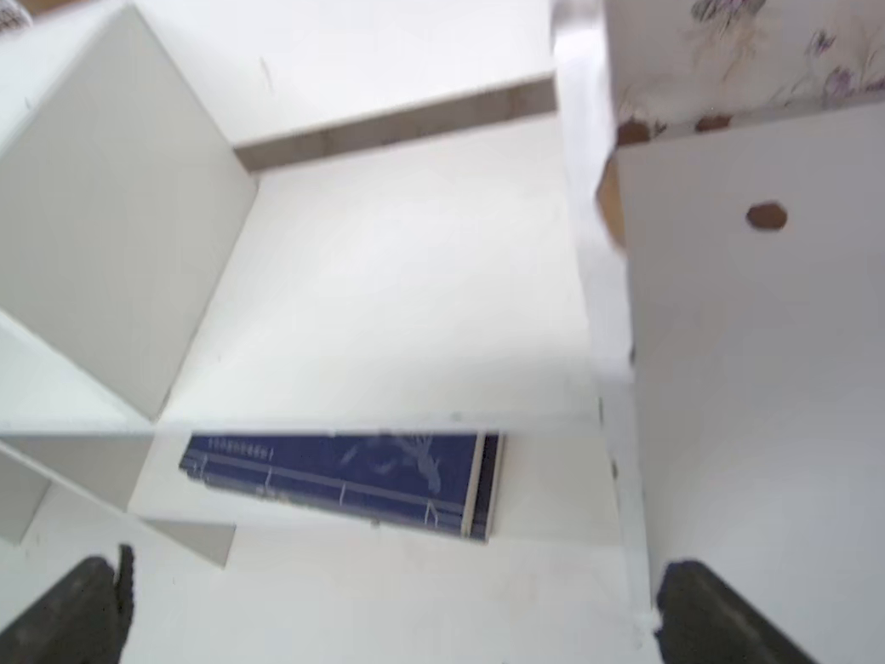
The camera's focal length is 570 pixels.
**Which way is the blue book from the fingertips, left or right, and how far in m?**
Right: 0.021 m.

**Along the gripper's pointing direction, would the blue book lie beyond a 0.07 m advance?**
Yes.

